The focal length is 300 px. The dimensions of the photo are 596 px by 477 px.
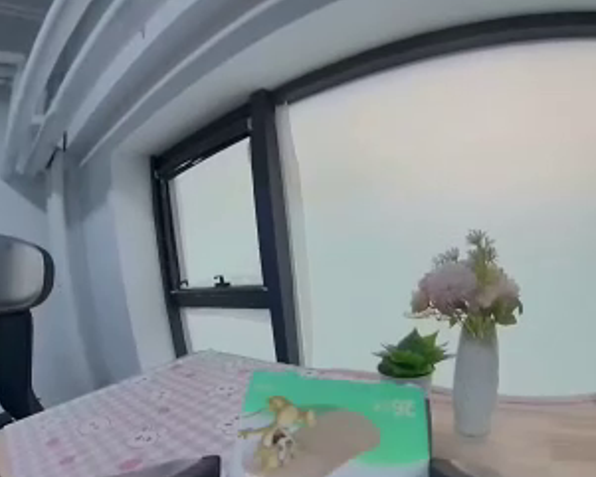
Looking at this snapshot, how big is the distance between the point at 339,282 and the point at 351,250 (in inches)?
5.57

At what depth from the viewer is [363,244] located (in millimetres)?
1141

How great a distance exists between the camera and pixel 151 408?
23.96 inches

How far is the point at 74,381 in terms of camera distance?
1.75 m

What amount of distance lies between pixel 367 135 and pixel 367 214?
30.2 cm

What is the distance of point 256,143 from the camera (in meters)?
1.33

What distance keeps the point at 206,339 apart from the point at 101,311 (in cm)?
85.3

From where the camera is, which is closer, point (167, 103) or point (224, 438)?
point (224, 438)

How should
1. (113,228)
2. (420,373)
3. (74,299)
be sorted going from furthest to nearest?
(74,299) → (113,228) → (420,373)

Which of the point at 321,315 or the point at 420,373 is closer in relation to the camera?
the point at 420,373

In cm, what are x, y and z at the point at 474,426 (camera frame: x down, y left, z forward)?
(29.4, -28.9, 36.9)

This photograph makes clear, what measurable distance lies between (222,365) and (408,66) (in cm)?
123.1

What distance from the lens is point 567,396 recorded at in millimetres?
418

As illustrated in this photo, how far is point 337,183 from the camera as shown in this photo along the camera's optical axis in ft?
3.96

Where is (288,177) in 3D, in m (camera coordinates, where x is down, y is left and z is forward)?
(-0.269, 0.044, 1.336)

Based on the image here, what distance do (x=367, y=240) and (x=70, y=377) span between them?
88.17 inches

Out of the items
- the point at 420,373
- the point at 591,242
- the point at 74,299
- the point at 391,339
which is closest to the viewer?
the point at 420,373

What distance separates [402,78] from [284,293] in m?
0.97

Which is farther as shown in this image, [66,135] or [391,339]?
[66,135]

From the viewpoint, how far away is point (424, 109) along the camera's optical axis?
1.00 metres

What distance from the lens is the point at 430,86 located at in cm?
98.3

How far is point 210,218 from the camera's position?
1.64 metres

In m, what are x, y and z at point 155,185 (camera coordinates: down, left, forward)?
(-0.358, 0.885, 1.835)
